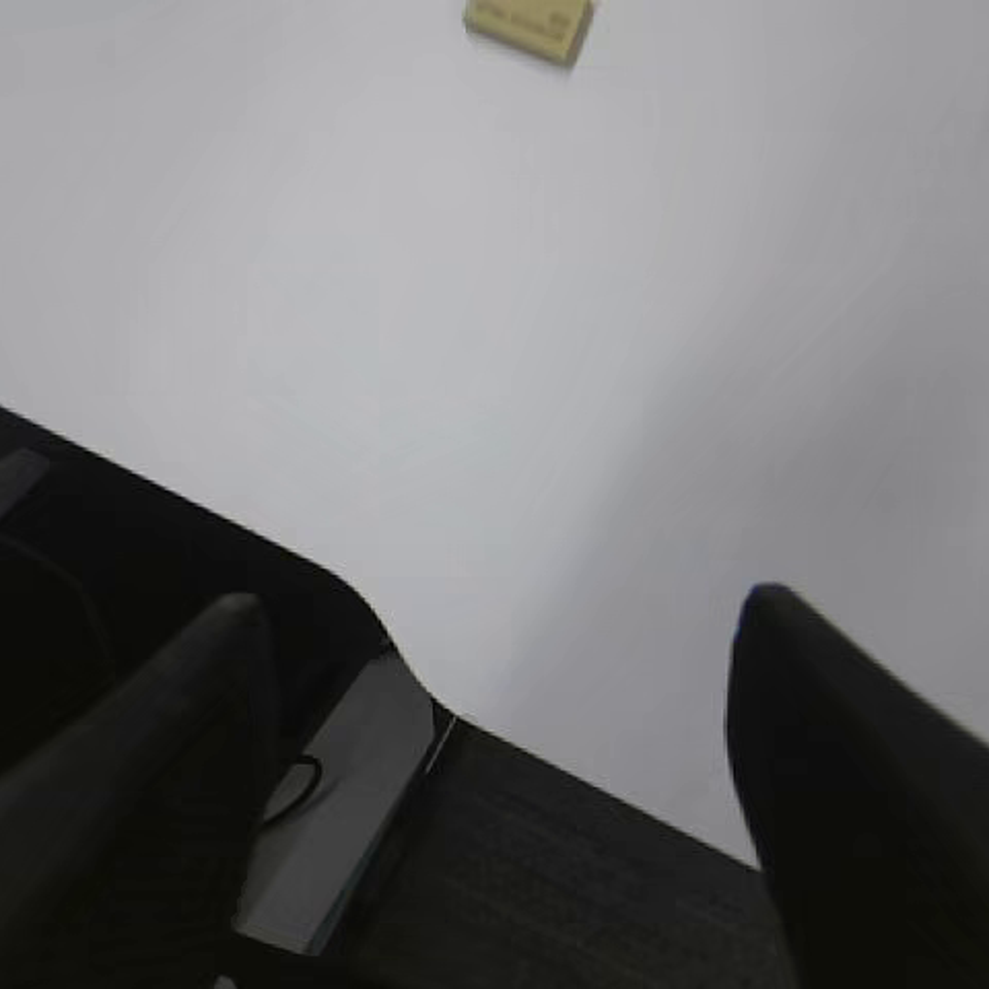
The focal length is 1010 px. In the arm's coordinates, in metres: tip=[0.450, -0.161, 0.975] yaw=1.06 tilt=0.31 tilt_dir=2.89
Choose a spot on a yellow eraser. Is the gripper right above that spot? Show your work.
Yellow eraser: at (544, 29)
Where the gripper would land: (544, 457)
Gap right in the image ≈ 0.000 m
Gap up in the image ≈ 0.123 m
Image right, in the arm's axes = (cos(yaw), sin(yaw)) = (cos(1.06), sin(1.06)) = (0.489, 0.872)
Image up, in the arm's axes = (-sin(yaw), cos(yaw)) = (-0.872, 0.489)
Move = gap right * image right + gap up * image up = 0.000 * (0.489, 0.872) + 0.123 * (-0.872, 0.489) = (-0.107, 0.060) m
New position = tip + move = (0.450, -0.161) + (-0.107, 0.060) = (0.343, -0.101) m
Length of the move = sqrt((-0.107)^2 + 0.060^2) = 0.123 m
Lined up (within 0.02 m)? 0.123 >= 0.02, so no
